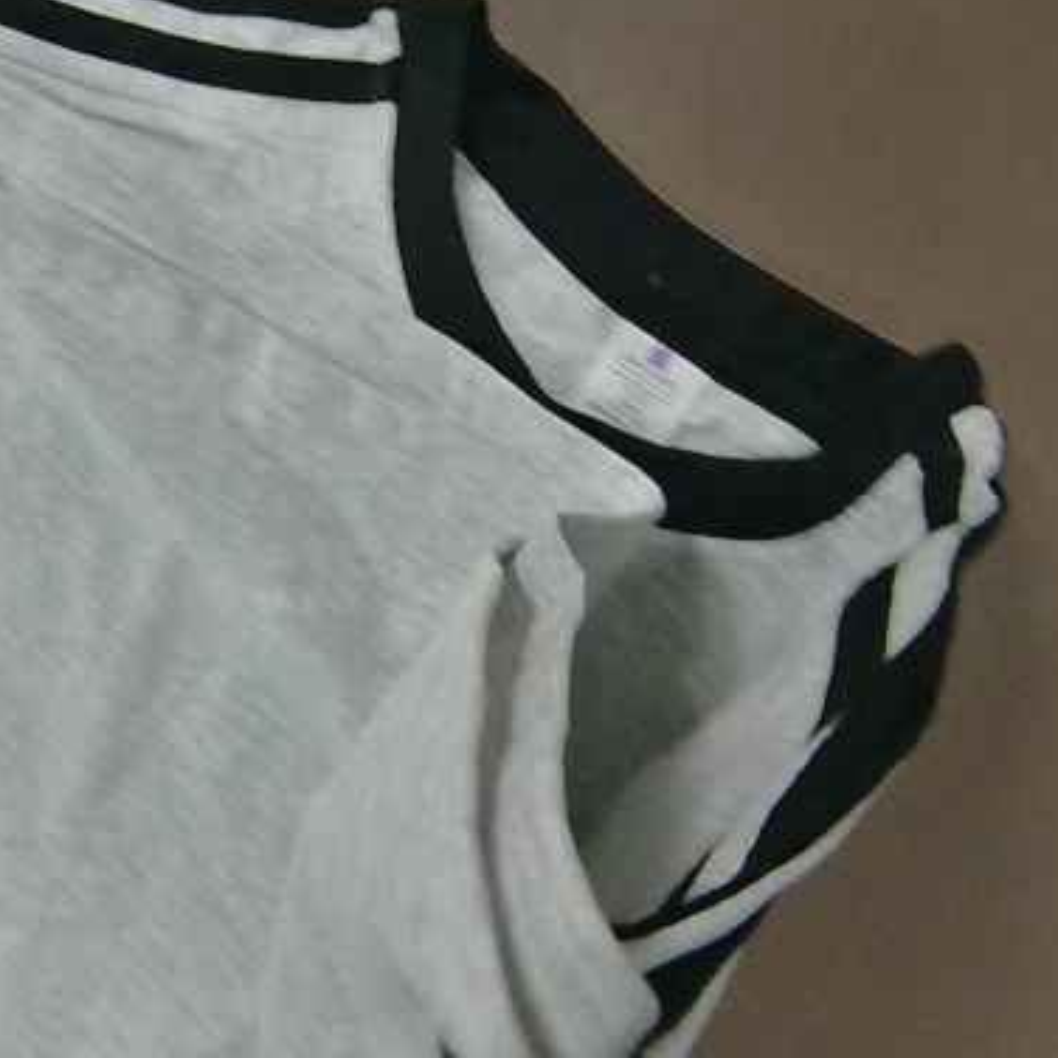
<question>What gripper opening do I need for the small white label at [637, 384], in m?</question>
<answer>0.024 meters</answer>
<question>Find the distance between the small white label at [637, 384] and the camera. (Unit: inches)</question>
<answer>12.4 inches</answer>
